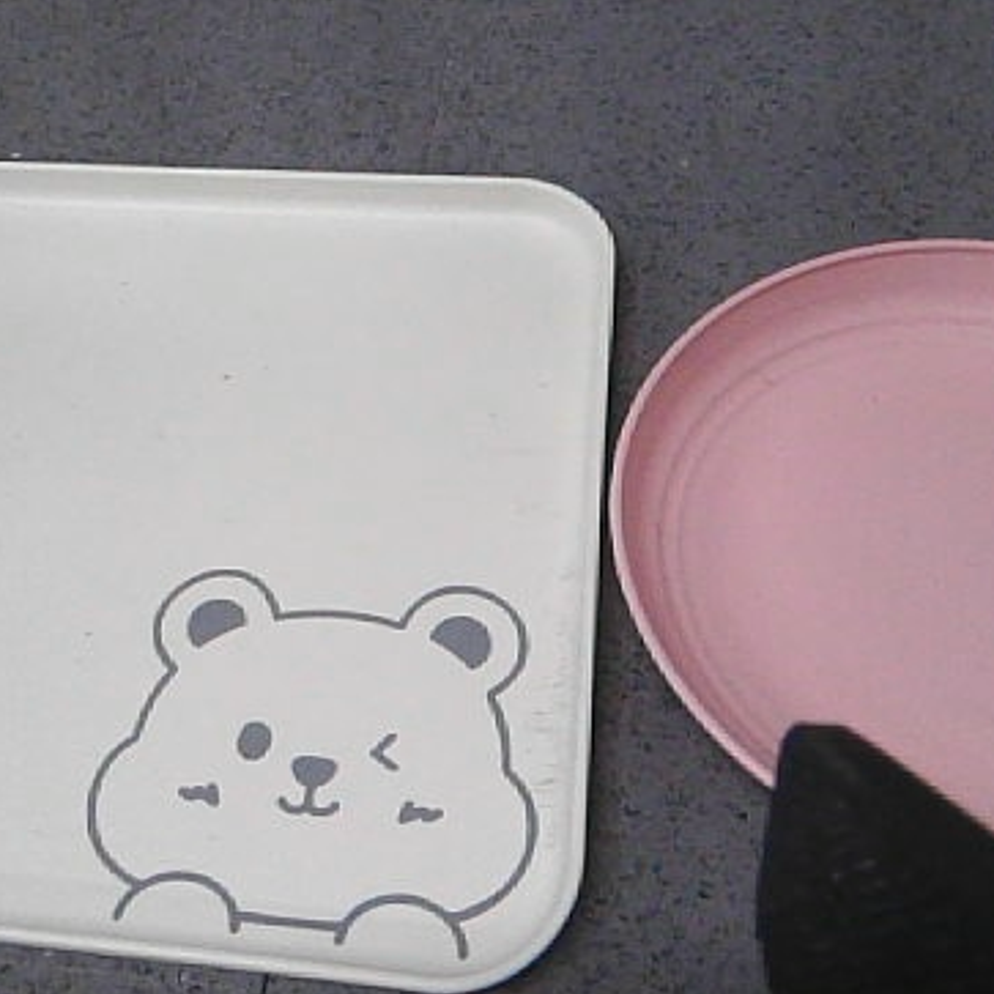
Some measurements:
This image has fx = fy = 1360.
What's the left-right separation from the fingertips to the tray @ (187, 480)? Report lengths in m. Probably 0.054 m left.
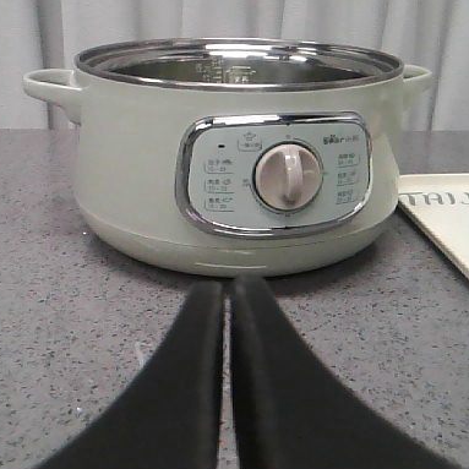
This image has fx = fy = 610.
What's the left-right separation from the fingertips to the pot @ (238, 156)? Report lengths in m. Probably 0.012 m right.
